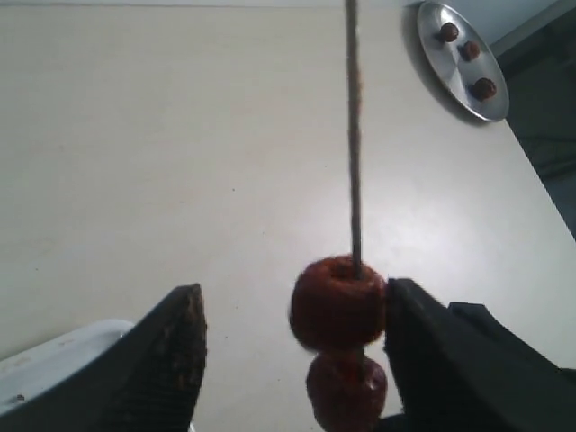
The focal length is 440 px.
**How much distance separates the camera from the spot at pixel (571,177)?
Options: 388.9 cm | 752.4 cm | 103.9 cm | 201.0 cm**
201.0 cm

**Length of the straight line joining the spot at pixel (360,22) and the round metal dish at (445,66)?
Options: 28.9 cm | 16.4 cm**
16.4 cm

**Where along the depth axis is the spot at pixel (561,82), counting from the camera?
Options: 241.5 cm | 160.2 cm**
241.5 cm

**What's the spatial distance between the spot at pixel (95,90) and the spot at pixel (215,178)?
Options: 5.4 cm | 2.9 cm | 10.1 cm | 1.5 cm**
10.1 cm

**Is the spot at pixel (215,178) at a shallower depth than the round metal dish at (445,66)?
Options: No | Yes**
Yes

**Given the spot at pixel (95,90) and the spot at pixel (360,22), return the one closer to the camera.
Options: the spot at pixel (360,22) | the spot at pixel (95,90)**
the spot at pixel (95,90)

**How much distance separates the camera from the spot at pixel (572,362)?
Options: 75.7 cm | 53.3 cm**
53.3 cm

